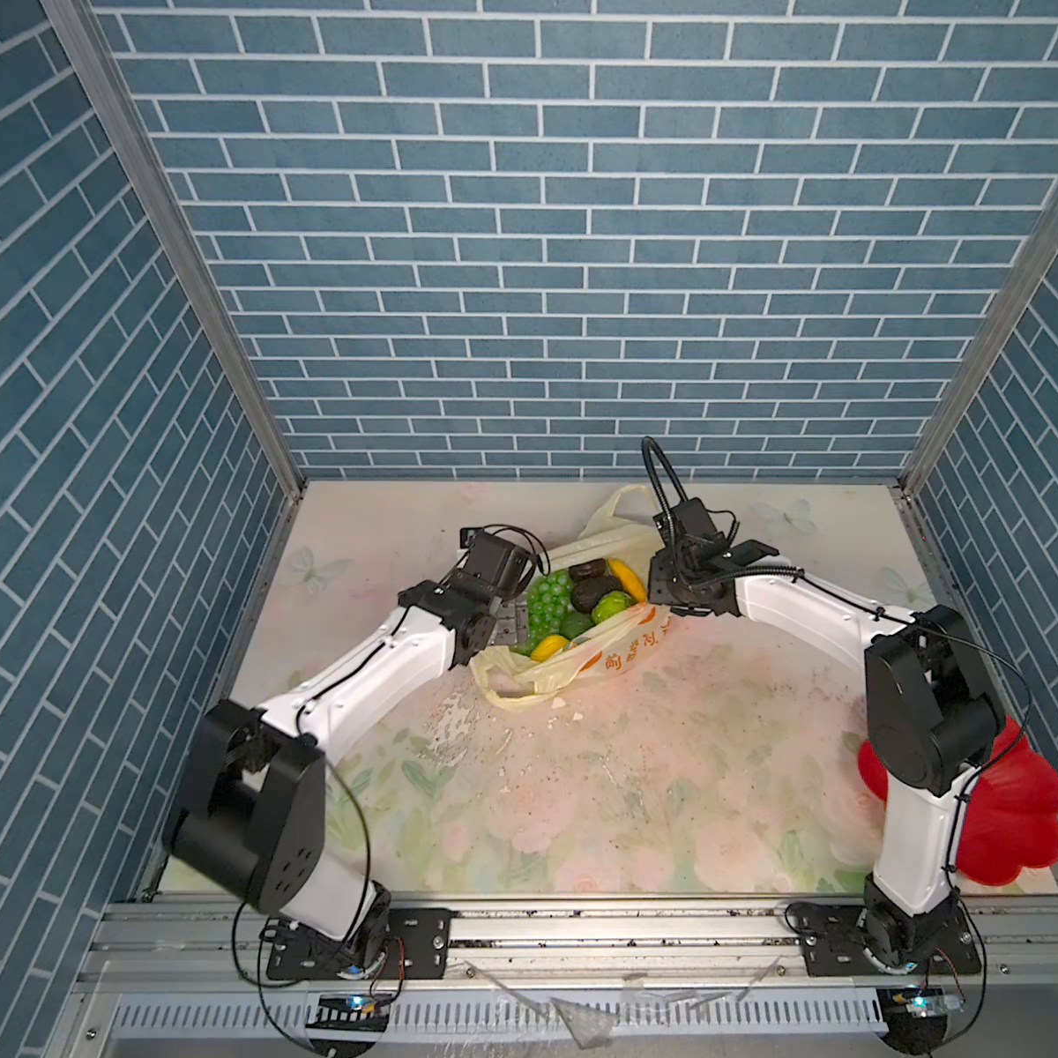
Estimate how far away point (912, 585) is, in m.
1.094
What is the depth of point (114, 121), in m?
0.776
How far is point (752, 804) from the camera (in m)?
0.859
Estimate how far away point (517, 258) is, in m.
0.934
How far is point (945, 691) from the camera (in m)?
0.546
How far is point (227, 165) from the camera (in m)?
0.840
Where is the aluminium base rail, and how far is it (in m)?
(562, 972), 0.745 m
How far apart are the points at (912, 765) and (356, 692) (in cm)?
44.8
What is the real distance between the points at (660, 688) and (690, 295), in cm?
59.1
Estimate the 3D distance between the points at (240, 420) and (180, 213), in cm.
32.7
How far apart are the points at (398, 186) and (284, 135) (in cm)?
14.3
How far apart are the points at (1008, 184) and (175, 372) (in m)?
1.163
